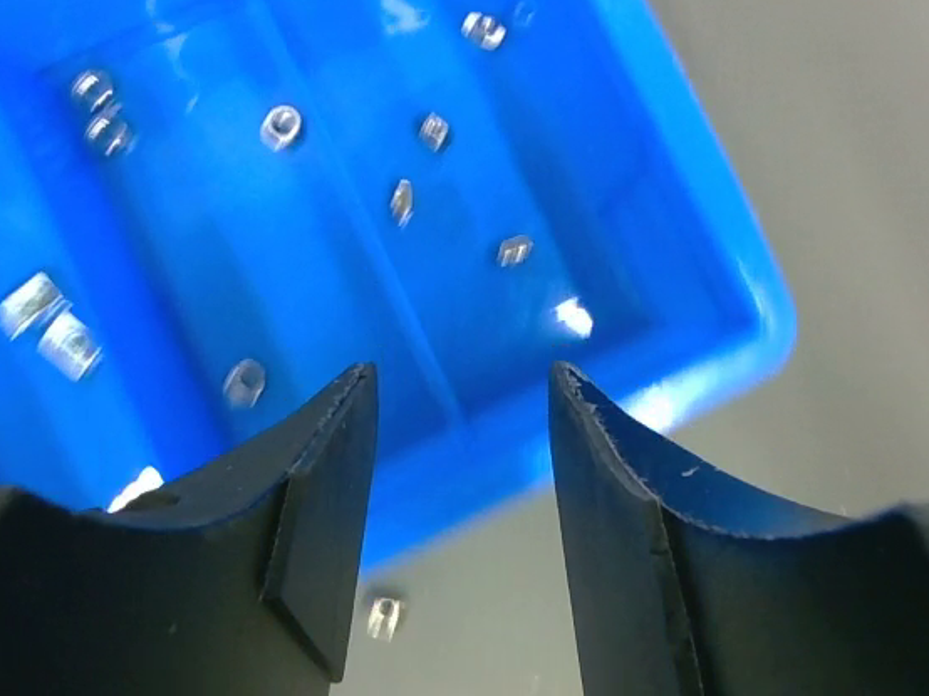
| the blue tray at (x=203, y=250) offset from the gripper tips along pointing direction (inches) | 3.3 |
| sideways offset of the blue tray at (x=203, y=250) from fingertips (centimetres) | 9.5 left |
